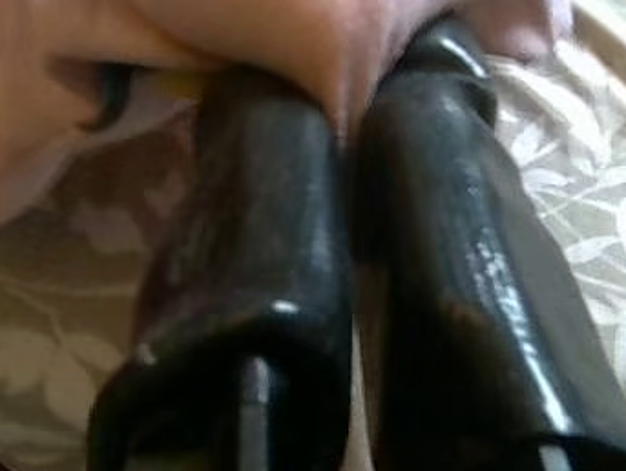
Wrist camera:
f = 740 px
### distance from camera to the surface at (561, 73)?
About 39.9 centimetres

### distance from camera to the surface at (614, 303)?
About 34.4 centimetres

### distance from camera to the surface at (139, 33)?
About 7.6 centimetres

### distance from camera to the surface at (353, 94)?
About 6.6 centimetres

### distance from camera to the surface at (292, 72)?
About 6.7 centimetres

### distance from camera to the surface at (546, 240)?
About 7.4 centimetres

